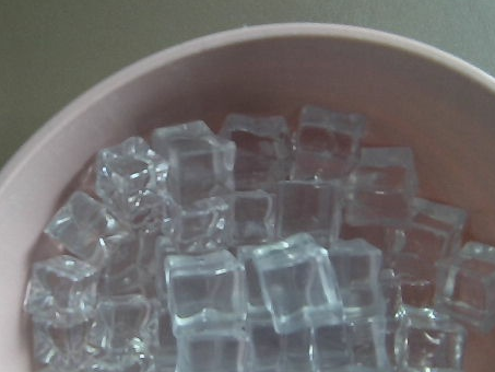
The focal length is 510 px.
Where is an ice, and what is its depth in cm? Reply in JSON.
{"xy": [481, 279], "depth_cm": 17.8}
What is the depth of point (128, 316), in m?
0.177
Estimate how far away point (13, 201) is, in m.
0.136
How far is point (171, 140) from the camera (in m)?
0.174
